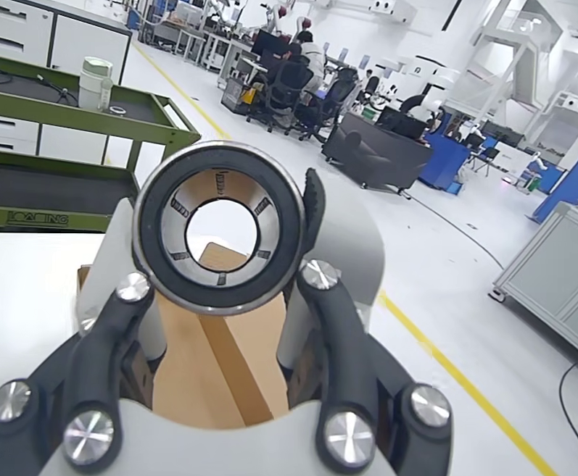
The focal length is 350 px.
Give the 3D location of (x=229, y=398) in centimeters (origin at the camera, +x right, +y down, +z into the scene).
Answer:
(-9.3, 24.6, 55.0)

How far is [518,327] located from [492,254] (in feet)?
4.580

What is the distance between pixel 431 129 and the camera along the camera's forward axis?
4398 millimetres

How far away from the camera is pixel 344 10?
7.445 meters

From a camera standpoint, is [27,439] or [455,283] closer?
[27,439]

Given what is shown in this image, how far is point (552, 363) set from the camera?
2.469m

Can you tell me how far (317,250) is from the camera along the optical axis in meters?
0.103

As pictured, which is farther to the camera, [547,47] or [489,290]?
[547,47]

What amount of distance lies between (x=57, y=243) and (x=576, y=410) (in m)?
2.712

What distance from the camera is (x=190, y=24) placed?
5633 mm

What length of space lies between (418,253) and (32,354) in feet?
9.635

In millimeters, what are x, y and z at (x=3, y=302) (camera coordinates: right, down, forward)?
(-453, 107, 498)

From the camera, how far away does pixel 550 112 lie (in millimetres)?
7674

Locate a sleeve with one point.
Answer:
(221, 177)

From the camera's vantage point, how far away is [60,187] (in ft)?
3.441

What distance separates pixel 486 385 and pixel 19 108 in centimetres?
231.9

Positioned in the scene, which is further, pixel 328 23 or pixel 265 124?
pixel 328 23

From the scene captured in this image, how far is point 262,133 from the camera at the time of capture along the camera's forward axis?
13.825 feet

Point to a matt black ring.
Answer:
[144, 239]
